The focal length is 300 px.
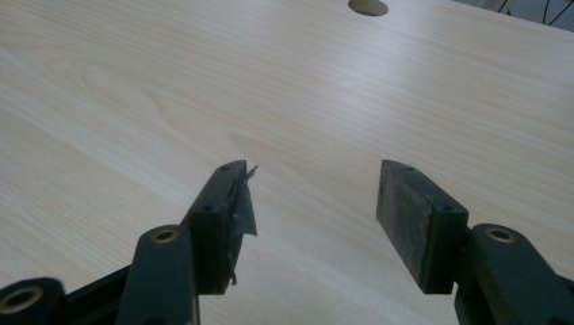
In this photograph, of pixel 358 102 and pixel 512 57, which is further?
pixel 512 57

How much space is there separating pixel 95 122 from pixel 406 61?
281mm

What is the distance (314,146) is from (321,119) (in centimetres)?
2.9

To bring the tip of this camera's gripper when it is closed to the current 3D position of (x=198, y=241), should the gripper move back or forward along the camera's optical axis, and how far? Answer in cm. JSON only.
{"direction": "back", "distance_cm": 4.0}

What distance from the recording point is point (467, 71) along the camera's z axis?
28.4 centimetres

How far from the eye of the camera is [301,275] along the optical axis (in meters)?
0.165

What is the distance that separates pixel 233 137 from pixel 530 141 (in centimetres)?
23.5

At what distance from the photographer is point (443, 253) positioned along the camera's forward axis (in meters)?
0.073

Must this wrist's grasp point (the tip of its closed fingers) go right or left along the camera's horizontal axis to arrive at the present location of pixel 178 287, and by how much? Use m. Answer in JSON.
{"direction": "left", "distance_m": 0.028}

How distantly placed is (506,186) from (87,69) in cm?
35.1

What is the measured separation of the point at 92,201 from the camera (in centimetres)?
18.5

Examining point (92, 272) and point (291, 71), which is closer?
point (92, 272)

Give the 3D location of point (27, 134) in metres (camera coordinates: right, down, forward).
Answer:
(-0.189, -0.020, 0.213)

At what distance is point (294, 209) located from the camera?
0.619ft

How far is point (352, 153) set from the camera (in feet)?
0.714

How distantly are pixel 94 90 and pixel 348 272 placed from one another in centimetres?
24.4

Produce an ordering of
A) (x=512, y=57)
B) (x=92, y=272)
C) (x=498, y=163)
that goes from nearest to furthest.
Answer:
1. (x=92, y=272)
2. (x=498, y=163)
3. (x=512, y=57)

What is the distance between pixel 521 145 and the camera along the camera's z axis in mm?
231

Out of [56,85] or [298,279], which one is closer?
[298,279]

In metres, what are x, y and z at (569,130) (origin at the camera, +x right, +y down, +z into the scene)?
(0.235, -0.026, 0.243)

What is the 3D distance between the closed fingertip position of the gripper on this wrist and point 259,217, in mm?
81

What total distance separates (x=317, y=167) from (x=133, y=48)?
215 millimetres

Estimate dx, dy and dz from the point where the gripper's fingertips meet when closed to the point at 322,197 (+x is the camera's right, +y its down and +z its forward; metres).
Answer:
(0.015, 0.017, 0.083)

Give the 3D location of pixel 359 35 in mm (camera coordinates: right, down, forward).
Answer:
(77, -134, 311)

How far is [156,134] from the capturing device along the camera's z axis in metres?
0.219

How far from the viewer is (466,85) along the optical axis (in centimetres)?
27.0

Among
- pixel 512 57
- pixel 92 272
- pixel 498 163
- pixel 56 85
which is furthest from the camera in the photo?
pixel 512 57
